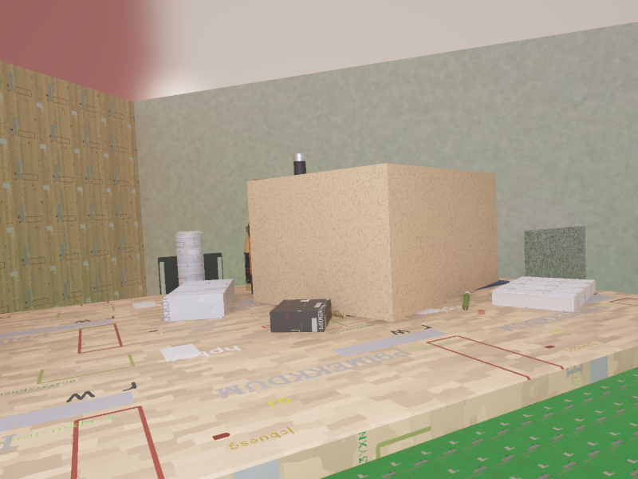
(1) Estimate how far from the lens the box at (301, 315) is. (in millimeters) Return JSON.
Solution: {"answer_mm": 605}
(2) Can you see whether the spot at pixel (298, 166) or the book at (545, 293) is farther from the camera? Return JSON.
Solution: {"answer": "spot at pixel (298, 166)"}
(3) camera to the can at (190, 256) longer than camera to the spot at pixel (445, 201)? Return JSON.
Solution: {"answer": true}
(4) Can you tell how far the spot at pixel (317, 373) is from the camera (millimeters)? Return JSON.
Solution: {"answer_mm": 448}
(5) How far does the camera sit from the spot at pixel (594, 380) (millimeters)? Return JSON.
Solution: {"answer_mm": 456}
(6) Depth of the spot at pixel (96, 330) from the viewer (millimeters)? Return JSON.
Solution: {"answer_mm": 676}
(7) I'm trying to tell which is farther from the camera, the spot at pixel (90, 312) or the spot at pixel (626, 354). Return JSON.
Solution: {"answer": "spot at pixel (90, 312)"}
